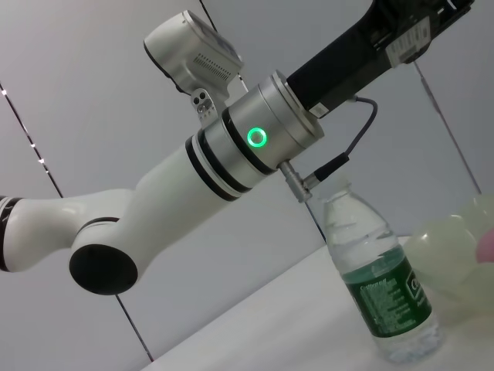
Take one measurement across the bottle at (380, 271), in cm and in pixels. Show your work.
Actual span ≈ 5.7 cm
Edge pixels: (348, 289), (406, 258)
Span in the image = √((406 − 348)² + (289 − 258)²) = 66 px
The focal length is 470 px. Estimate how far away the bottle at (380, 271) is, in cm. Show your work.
Distance from the camera = focal length × actual span / span in the image = 470 × 5.7 / 66 = 40.6 cm
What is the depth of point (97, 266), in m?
0.363
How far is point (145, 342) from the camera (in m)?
0.802
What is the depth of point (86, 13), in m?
0.849
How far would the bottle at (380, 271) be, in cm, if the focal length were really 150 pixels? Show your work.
Distance from the camera = focal length × actual span / span in the image = 150 × 5.7 / 66 = 13.0 cm
